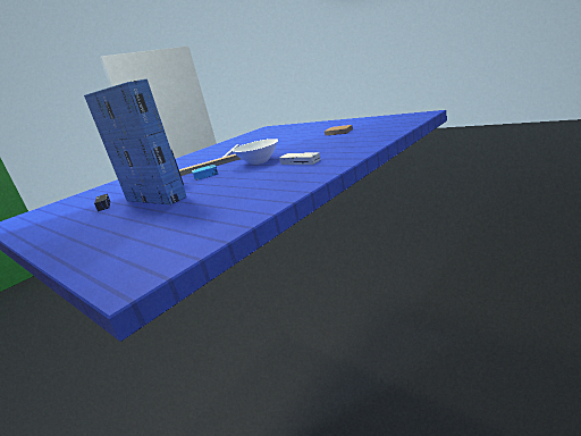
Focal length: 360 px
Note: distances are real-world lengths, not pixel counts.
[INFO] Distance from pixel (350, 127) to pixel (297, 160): 27 cm
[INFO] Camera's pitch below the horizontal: 22 degrees
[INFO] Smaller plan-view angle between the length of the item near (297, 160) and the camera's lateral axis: 40 degrees
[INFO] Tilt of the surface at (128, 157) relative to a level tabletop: 90 degrees
